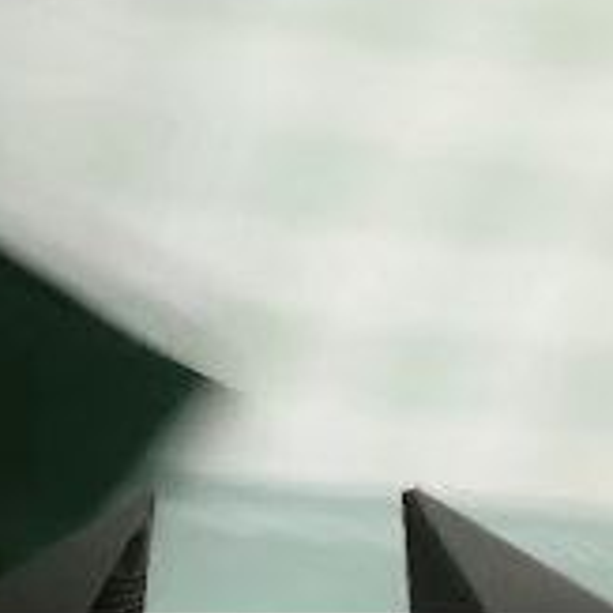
Depth to the spot at pixel <468, 122>, please.
[A] 170 mm [B] 249 mm [C] 116 mm [D] 366 mm
D
The spot at pixel <505, 148>: more than 800 mm from the lens or not?
[A] No [B] Yes
A
Is the distance from the camera to the spot at pixel <565, 581> smaller than the distance from the camera to the spot at pixel <163, 20>?
[A] Yes [B] No
A
